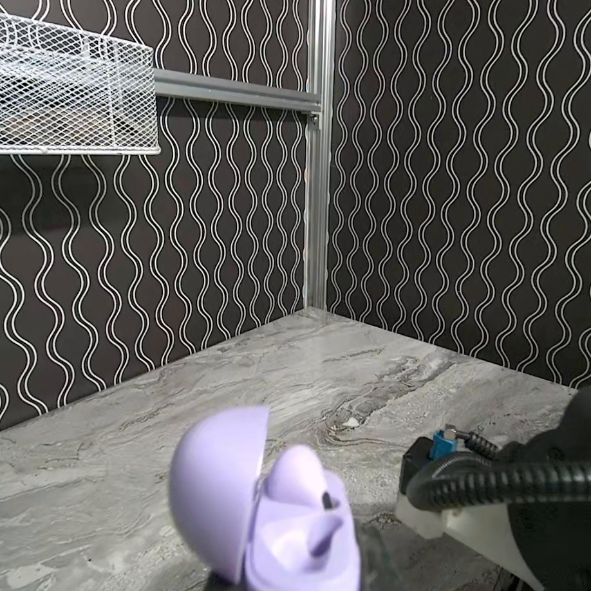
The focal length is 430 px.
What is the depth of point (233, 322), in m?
0.840
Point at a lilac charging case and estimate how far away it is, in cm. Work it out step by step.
Position in the image: (270, 534)
Edges: (229, 581), (352, 519)
Apparent size = sqrt((352 - 229)^2 + (581 - 519)^2) = 138 px
Physical size ≈ 2.2 cm
Distance from the camera = focal length * physical size / apparent size = 430 * 2.2 / 138 = 6.9 cm
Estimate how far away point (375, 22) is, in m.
0.782
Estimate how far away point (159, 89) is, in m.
0.603
